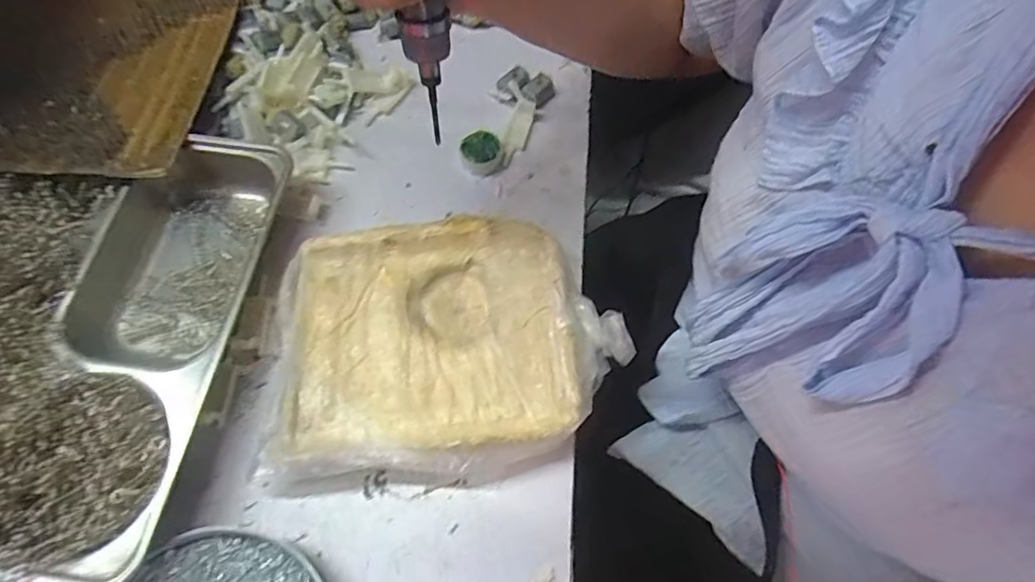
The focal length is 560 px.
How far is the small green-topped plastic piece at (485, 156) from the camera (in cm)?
44.8
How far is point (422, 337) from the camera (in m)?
0.343
